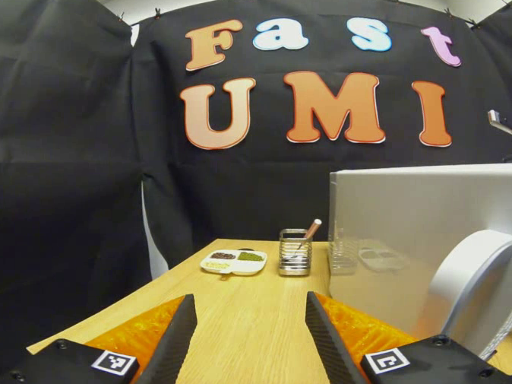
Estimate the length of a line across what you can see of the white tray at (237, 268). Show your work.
Real span: about 16.5 cm
Edge pixels: (201, 261), (265, 263)
Span in the image = sqrt((265 - 201)^2 + (263 - 261)^2) = 64 px
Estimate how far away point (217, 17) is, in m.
0.873
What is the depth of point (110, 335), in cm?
8.2
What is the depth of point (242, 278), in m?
0.523
